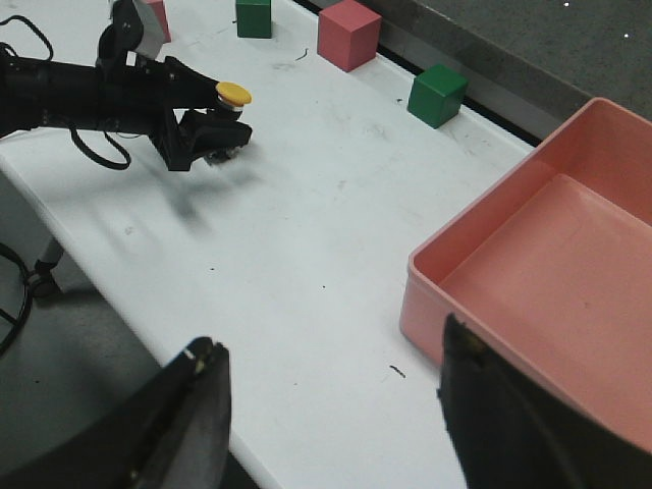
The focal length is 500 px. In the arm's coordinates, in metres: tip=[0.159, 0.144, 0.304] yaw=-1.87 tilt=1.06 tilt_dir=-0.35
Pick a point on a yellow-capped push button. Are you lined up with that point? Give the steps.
Yellow-capped push button: pixel (229, 92)
Spot straight below the gripper: below the image
Gap right in the image ≈ -0.083 m
Gap up in the image ≈ 0.391 m
Image right, in the arm's axes = (cos(yaw), sin(yaw)) = (cos(-1.87), sin(-1.87)) = (-0.295, -0.956)
Image up, in the arm's axes = (-sin(yaw), cos(yaw)) = (0.956, -0.295)
Move = gap right × image right + gap up × image up = -0.083 × (-0.295, -0.956) + 0.391 × (0.956, -0.295) = (0.398, -0.036) m
Goal = tip + move = (0.159, 0.144) + (0.398, -0.036) = (0.557, 0.108) m
Length of the move = √(0.398² + (-0.036)²) = 0.400 m
Lined up (within 0.02 m)? 0.400 ≥ 0.02, so no
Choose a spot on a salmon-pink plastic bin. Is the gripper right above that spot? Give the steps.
Salmon-pink plastic bin: pixel (542, 265)
Spot straight below the gripper: below the image
Gap right in the image ≈ 0.234 m
Gap up in the image ≈ 0.245 m
Image right, in the arm's axes = (cos(yaw), sin(yaw)) = (cos(-1.87), sin(-1.87)) = (-0.295, -0.956)
Image up, in the arm's axes = (-sin(yaw), cos(yaw)) = (0.956, -0.295)
Move = gap right × image right + gap up × image up = 0.234 × (-0.295, -0.956) + 0.245 × (0.956, -0.295) = (0.165, -0.296) m
Goal = tip + move = (0.159, 0.144) + (0.165, -0.296) = (0.324, -0.152) m
Length of the move = √(0.165² + (-0.296)²) = 0.339 m
Lined up (within 0.02 m)? 0.339 ≥ 0.02, so no
